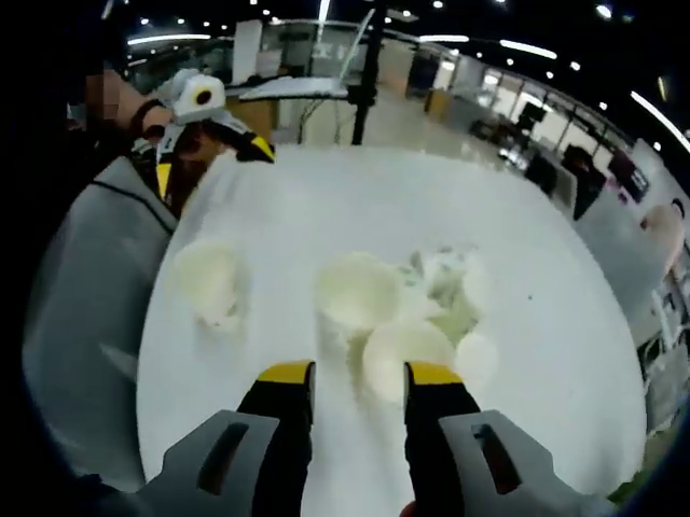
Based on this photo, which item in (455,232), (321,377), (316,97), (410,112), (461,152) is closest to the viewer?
(321,377)

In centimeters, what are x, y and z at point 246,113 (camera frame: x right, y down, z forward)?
(-87.2, -118.6, 139.0)

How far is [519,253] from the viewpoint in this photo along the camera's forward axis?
400mm

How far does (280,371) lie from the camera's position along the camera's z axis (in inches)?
3.76

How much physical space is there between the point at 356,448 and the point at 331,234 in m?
0.282

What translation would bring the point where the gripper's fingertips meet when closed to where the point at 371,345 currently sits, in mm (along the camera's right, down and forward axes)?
(0, 4, 29)

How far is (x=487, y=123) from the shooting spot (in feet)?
11.543

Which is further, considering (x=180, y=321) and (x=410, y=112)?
(x=410, y=112)

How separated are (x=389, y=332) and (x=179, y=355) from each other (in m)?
0.229

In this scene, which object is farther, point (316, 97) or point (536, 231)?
point (536, 231)

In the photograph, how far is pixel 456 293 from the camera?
212 mm

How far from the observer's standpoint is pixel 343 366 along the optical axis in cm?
21.9

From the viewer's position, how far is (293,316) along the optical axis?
24.7 centimetres

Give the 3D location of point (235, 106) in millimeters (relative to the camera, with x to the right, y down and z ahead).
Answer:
(-948, -1235, 1310)

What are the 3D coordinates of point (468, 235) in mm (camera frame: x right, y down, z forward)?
(214, -52, 398)

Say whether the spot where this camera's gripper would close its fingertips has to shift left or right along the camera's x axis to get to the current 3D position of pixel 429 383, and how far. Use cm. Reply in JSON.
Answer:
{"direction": "right", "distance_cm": 2.1}

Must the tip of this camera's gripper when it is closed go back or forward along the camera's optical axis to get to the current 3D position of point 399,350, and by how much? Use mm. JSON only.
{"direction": "forward", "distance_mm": 29}

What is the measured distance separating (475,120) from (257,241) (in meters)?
5.098

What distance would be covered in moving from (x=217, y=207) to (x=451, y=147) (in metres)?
3.773

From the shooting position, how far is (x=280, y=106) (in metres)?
1.589

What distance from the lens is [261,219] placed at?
335 millimetres

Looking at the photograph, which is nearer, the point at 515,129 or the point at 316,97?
the point at 316,97

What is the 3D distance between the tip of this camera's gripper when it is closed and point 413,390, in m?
0.046

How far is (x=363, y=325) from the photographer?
16.8cm

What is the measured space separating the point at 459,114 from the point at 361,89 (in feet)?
14.727

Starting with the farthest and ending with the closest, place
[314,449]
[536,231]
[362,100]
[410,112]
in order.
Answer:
1. [410,112]
2. [362,100]
3. [536,231]
4. [314,449]

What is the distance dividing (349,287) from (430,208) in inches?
12.35
